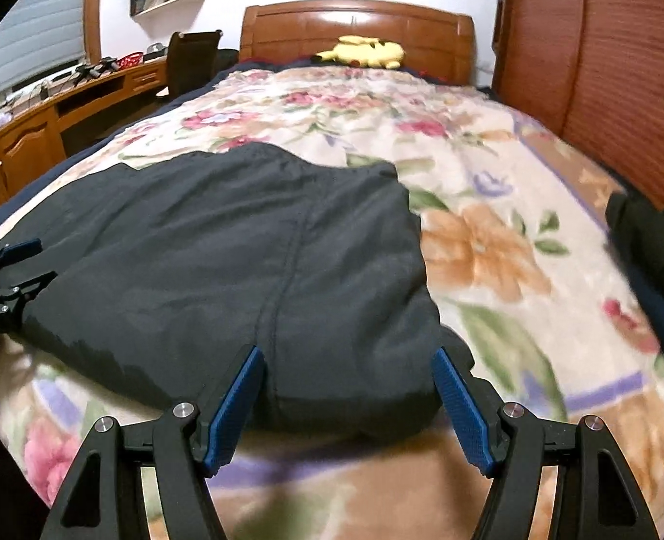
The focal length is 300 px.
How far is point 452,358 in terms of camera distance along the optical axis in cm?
9.8

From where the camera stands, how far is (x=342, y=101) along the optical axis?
788 millimetres

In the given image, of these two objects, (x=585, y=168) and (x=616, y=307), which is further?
(x=585, y=168)

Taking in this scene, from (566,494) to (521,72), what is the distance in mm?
1551

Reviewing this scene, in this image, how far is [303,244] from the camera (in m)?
0.18

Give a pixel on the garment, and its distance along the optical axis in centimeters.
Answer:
(234,244), 18.5 centimeters

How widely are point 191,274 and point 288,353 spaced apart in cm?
8.6

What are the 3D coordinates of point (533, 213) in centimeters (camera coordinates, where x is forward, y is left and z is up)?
(31.6, -24.6, 7.1)

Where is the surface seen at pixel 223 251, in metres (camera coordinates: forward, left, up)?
(0.181, 0.067, 0.011)

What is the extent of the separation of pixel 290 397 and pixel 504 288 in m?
0.20

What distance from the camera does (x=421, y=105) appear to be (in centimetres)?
79.1

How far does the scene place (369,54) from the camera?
1385mm

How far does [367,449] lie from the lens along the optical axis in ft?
0.44

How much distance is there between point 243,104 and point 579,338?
95.9 centimetres

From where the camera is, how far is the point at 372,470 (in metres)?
0.12

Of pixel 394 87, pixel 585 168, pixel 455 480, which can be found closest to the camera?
pixel 455 480

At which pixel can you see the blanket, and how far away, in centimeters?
[496, 244], 27.4 centimeters

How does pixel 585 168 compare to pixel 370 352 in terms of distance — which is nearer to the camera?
pixel 370 352

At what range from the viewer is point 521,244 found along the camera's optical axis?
27.1 centimetres
